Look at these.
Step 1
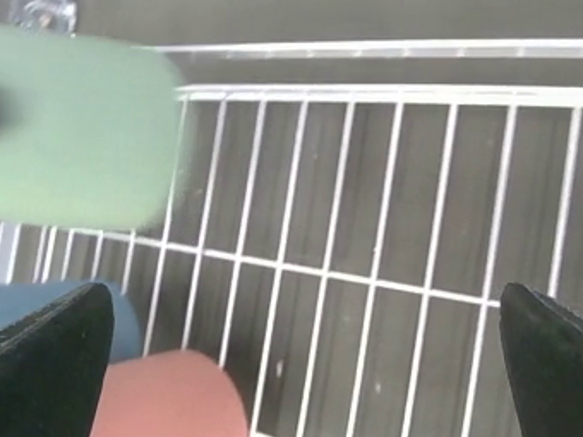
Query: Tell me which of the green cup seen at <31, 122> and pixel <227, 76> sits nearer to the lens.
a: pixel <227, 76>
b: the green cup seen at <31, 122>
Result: b
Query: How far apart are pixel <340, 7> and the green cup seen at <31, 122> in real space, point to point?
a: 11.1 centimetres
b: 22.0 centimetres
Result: b
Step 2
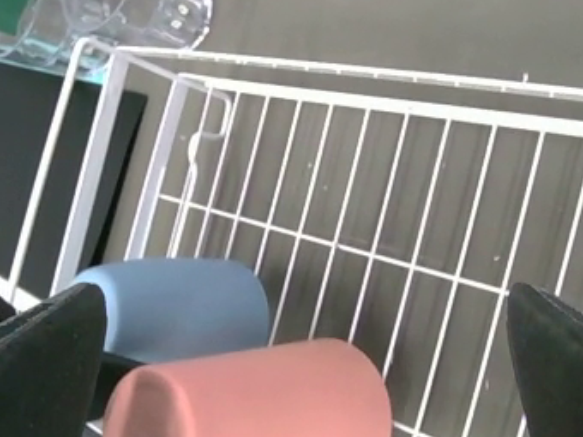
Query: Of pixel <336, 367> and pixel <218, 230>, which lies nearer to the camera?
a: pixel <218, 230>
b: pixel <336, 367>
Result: b
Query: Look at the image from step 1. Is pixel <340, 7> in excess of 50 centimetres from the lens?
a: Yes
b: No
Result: b
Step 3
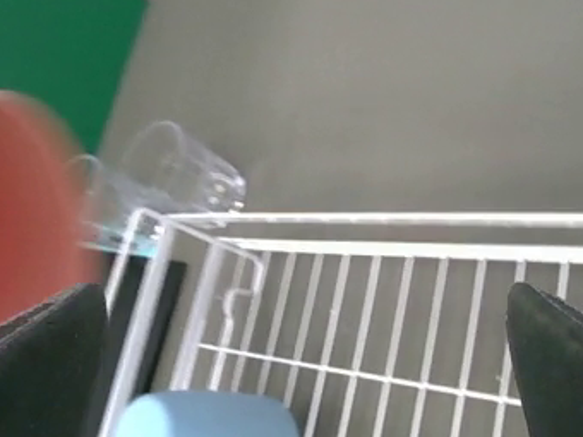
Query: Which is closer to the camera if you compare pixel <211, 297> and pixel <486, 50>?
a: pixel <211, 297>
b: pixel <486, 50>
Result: b
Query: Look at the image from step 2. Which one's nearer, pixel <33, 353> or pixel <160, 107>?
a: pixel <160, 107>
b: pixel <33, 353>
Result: b
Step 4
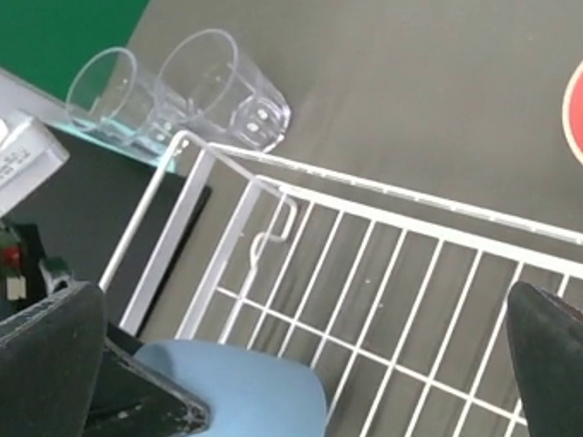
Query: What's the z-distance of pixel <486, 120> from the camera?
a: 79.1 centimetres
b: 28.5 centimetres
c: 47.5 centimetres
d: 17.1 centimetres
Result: c
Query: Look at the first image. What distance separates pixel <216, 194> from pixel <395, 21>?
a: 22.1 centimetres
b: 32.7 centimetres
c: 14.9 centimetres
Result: c
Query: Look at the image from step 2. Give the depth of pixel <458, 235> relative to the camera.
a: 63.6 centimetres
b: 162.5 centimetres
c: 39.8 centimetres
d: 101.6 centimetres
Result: c
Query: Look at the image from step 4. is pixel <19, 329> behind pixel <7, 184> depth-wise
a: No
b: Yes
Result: a
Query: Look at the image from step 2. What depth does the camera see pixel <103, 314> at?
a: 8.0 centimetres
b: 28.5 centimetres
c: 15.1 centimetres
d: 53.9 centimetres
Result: c
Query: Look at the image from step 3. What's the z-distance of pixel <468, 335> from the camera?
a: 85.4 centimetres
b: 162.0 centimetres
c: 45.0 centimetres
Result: c
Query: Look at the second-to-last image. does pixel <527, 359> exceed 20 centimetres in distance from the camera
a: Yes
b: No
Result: b
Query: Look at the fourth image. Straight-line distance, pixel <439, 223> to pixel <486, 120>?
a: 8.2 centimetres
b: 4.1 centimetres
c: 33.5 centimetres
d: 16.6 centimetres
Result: a
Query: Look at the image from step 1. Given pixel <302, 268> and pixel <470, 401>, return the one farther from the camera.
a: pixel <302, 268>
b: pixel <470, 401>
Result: a
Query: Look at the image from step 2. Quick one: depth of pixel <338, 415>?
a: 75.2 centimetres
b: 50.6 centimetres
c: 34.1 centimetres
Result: c
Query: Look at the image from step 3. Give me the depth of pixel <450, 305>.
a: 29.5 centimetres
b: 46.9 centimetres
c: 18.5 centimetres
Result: b
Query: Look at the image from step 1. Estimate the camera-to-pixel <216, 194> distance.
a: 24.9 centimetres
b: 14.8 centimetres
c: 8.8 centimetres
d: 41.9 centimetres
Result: d
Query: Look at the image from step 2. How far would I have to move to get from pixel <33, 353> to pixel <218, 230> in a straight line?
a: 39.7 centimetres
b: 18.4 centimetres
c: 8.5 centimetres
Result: a
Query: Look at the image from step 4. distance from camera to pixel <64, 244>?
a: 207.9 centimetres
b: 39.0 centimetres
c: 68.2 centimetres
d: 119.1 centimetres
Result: c
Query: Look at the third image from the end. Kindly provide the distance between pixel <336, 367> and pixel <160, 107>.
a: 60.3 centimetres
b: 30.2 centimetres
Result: b
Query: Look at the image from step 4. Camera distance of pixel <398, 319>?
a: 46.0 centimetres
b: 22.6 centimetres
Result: a
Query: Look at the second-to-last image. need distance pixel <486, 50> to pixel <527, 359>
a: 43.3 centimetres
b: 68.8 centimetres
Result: a
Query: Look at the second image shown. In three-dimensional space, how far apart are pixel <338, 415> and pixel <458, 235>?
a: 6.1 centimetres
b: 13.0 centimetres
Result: b
